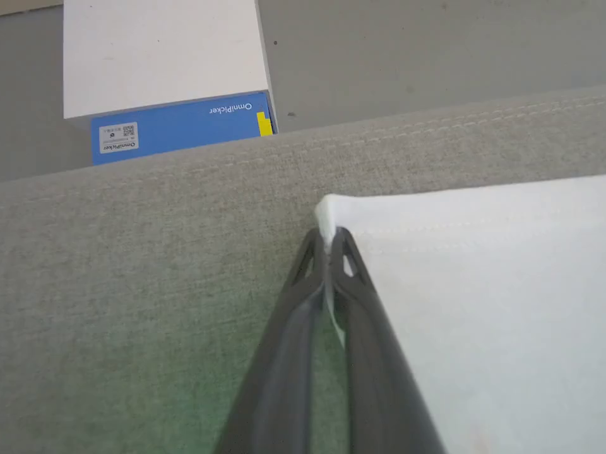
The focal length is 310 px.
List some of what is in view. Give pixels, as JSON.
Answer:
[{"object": "garment", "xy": [546, 302]}]

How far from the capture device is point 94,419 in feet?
0.345

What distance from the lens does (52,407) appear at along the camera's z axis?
0.348 ft

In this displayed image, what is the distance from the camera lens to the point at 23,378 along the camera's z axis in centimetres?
11.0

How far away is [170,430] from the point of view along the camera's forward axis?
105mm

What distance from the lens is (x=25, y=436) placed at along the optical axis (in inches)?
4.13
